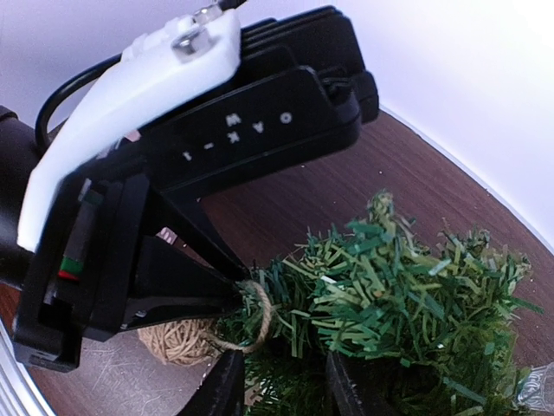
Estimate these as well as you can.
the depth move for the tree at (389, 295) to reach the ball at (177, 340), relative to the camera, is farther
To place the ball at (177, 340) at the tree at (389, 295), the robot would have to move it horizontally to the right in the image.
